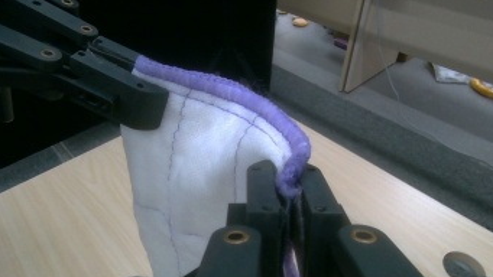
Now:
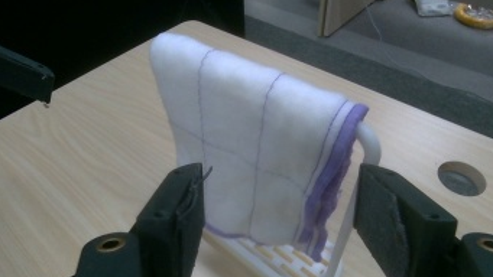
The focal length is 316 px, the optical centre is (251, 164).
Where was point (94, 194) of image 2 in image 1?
[141, 244]
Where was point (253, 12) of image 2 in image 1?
[280, 61]
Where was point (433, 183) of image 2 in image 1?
[438, 272]
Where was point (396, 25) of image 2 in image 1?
[414, 87]
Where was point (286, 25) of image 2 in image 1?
[310, 77]
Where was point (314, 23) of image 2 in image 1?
[336, 78]
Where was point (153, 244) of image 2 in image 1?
on the gripper
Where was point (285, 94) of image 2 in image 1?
hidden
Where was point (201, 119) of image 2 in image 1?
hidden
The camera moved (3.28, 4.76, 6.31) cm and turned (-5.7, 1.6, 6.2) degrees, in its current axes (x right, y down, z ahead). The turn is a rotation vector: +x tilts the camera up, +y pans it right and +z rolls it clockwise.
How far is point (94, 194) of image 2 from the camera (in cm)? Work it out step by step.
Match in image 1: (141, 244)
Lens distortion: small
Without the rotation = (141, 244) rotated by (5.7, -1.6, -6.2) degrees = (141, 224)
Disparity in x = 141 − 94 = 47 px
Pixels from centre = 141 − 251 = -110 px
Depth = (focal length × move right − pixels from centre × move ahead) / disparity = (316 × 3.28 − (-110) × 6.31) / 47 = (1036.48 − (-694.1)) / 47 = 1730.58 / 47 = 36.8 cm
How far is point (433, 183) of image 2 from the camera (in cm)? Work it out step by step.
Match in image 1: (438, 272)
Lens distortion: small
Without the rotation = (438, 272) rotated by (5.7, -1.6, -6.2) degrees = (430, 217)
Disparity in y = 217 − 183 = 34 px
Pixels from centre = 217 − 164 = 53 px
Depth = (focal length × move down − pixels from centre × move ahead) / disparity = (316 × 4.76 − 53 × 6.31) / 34 = (1504.16 − 334.43) / 34 = 1169.73 / 34 = 34.4 cm
